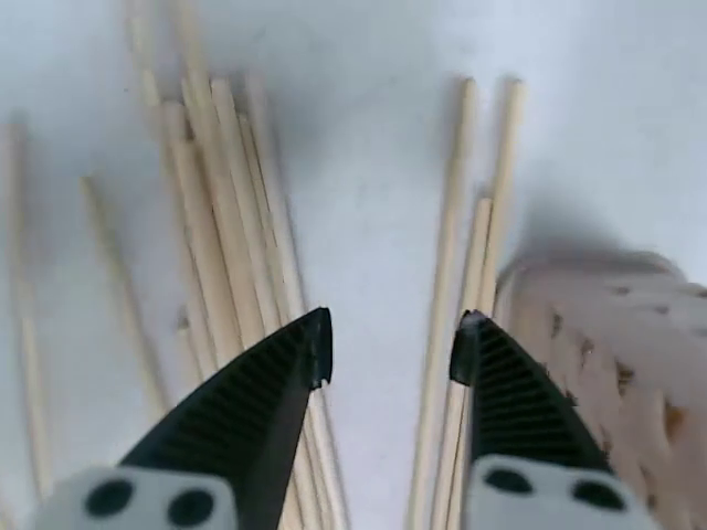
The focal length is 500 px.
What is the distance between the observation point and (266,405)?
0.319 ft

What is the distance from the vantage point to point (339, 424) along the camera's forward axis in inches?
7.28

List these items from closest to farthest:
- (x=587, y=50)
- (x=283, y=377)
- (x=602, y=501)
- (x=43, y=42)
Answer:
(x=602, y=501)
(x=283, y=377)
(x=43, y=42)
(x=587, y=50)

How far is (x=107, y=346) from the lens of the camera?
16.6cm

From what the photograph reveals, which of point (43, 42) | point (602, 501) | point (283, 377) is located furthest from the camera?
point (43, 42)

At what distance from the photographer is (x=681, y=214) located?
185 mm

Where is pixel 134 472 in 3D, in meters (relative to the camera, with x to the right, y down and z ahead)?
(-0.035, 0.032, 0.077)

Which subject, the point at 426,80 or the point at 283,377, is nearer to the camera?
the point at 283,377

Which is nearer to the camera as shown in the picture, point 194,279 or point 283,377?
point 283,377

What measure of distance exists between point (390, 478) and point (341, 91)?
14.3 centimetres

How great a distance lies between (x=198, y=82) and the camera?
0.499 feet

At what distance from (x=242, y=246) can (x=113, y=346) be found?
5.4 centimetres

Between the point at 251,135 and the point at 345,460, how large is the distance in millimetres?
122

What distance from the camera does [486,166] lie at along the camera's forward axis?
0.561ft

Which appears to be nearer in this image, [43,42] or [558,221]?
[43,42]

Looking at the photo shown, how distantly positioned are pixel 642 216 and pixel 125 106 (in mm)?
179

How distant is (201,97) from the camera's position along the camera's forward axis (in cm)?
15.3

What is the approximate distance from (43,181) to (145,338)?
58 mm

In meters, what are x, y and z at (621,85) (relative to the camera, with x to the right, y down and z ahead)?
(0.088, -0.062, 0.172)

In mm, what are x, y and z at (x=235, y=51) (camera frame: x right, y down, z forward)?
(-39, -65, 152)

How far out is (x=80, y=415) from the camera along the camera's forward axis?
0.170 meters

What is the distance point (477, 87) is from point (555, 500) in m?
0.131

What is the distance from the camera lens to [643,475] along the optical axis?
0.345 feet
